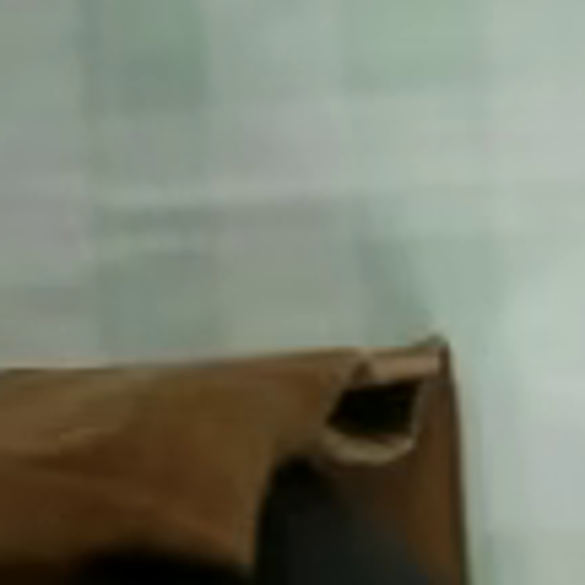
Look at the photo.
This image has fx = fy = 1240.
[INFO] lens-to-spot at [430, 268] distance: 35.1 centimeters.
[INFO] point-to-point distance the spot at [506, 473]–the spot at [24, 284]: 15.4 centimeters.
[INFO] the spot at [506, 473] z distance from camera: 34.5 centimeters.
[INFO] the spot at [463, 78] distance from viewpoint: 35.0 centimeters.
